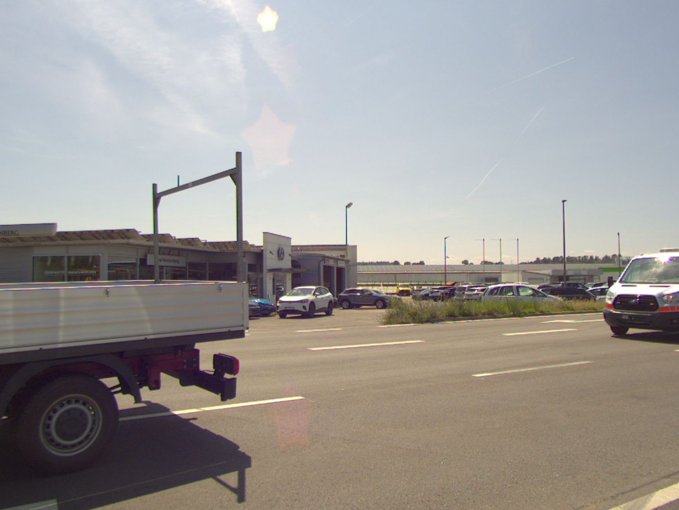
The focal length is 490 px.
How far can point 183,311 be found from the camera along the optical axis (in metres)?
4.06

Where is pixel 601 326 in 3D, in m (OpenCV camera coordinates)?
(7.30, 1.95, 14.37)

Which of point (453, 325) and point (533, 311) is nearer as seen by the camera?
point (453, 325)

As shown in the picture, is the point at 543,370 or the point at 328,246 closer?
the point at 543,370

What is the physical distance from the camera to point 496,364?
833cm

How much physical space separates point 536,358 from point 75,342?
26.0 feet

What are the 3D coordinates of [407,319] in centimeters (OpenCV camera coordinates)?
(216, 202, 1601)

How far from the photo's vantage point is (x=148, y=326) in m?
3.81

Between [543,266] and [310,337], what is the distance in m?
76.3

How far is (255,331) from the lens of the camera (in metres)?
4.47

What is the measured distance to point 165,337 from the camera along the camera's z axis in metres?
3.90

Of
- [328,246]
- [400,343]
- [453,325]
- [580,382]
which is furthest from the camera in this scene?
[328,246]

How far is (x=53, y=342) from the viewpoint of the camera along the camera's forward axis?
3322 mm

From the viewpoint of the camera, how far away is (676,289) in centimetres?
1260

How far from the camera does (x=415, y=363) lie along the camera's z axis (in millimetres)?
8206

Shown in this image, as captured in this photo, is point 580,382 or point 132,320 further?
point 580,382

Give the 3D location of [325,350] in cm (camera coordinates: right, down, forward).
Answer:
(-30, 183, 979)

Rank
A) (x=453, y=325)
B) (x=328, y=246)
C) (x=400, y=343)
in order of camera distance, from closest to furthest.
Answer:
(x=400, y=343), (x=453, y=325), (x=328, y=246)

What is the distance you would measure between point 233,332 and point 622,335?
37.9ft

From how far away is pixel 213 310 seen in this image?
4195 mm

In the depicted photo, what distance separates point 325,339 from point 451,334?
10.8 feet

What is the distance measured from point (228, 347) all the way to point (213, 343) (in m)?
0.19

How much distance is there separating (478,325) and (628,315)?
3.62 metres
